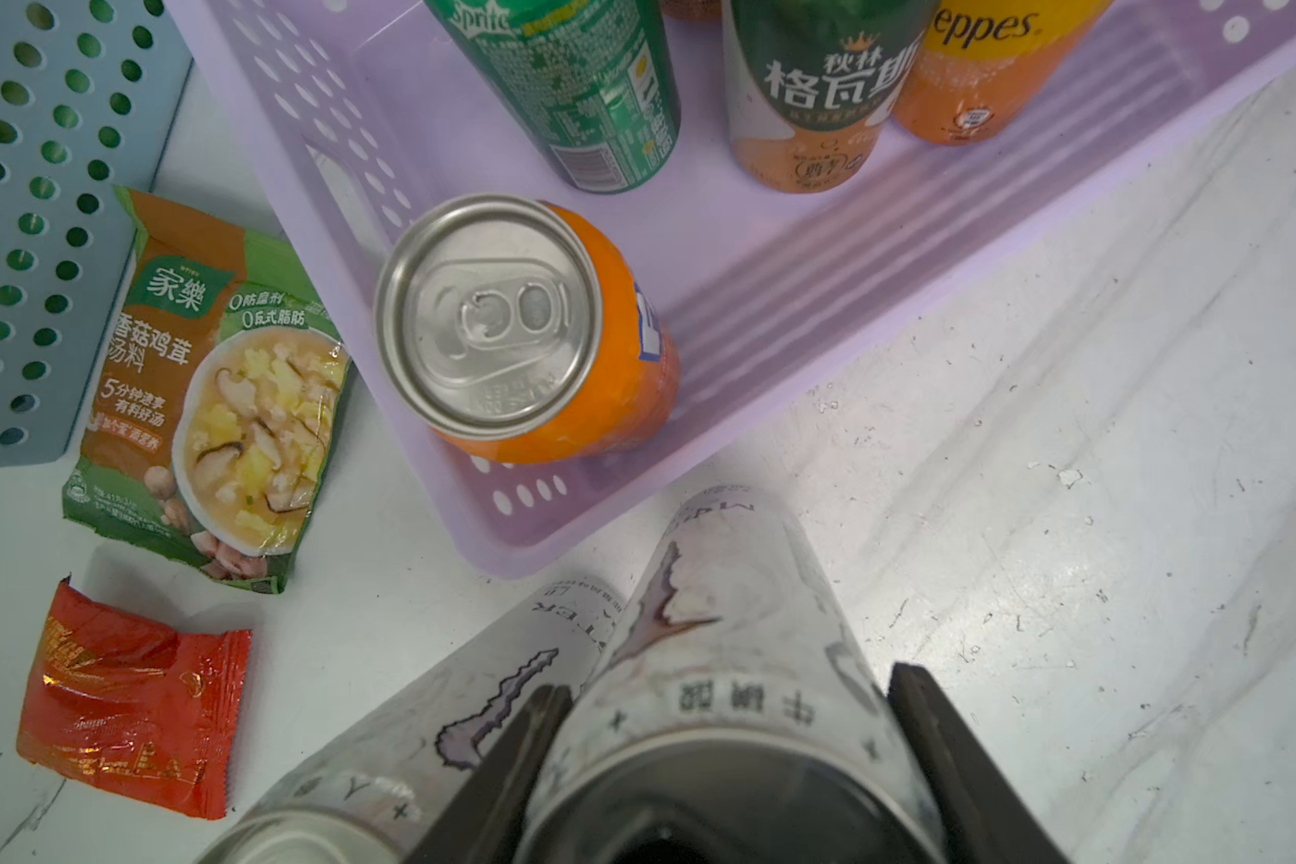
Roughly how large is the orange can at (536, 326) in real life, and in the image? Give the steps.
True size ≈ 5.9 cm
Endpoints: (410, 402), (629, 271)
Apparent size = √((629 − 410)² + (402 − 271)²) = 255 px
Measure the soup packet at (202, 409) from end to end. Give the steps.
True size ≈ 14.5 cm
Endpoints: (169, 556), (244, 231)
Apparent size = √((244 − 169)² + (556 − 231)²) = 334 px
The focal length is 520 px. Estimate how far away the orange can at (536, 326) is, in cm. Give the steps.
Distance from the camera = focal length × true size ÷ apparent size = 520 × 5.9 ÷ 255 = 12.0 cm
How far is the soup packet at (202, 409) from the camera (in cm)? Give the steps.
Distance from the camera = focal length × true size ÷ apparent size = 520 × 14.5 ÷ 334 = 22.6 cm
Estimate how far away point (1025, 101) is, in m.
0.194
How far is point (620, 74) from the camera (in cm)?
16.5
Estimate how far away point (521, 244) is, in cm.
12.1
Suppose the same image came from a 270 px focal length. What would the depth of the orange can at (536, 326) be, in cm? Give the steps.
Distance from the camera = focal length × true size ÷ apparent size = 270 × 5.9 ÷ 255 = 6.2 cm
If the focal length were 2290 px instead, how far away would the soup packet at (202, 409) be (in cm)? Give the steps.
Distance from the camera = focal length × true size ÷ apparent size = 2290 × 14.5 ÷ 334 = 99.4 cm
